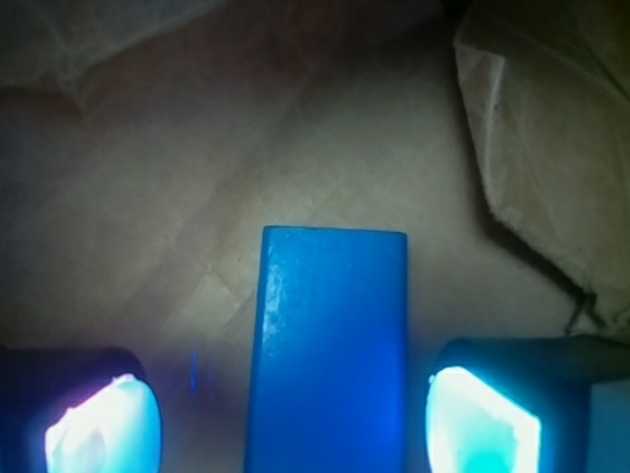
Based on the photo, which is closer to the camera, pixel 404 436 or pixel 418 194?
pixel 404 436

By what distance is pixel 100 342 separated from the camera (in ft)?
0.256

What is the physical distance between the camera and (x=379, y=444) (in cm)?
6.9

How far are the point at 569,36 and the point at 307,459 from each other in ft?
0.370

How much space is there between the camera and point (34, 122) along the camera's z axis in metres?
0.056

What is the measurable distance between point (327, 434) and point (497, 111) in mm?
66

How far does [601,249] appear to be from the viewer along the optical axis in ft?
0.282

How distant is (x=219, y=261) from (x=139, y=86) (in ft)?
0.134

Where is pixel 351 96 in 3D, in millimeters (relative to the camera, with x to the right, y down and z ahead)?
(9, -35, 97)

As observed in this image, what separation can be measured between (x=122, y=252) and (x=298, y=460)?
0.055 m

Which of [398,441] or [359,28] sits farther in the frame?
[359,28]

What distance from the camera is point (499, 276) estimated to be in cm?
8.9

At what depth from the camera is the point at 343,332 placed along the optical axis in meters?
0.073

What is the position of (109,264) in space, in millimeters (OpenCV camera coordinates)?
(-43, 6, 77)

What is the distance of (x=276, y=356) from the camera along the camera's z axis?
0.072m

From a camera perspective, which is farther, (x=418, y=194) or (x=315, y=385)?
(x=418, y=194)

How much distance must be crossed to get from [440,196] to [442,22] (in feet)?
0.151

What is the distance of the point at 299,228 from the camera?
0.077 m

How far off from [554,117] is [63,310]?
11.9cm

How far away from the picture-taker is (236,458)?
0.080 m

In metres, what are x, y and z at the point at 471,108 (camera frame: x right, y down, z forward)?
(0.031, -0.025, 0.076)
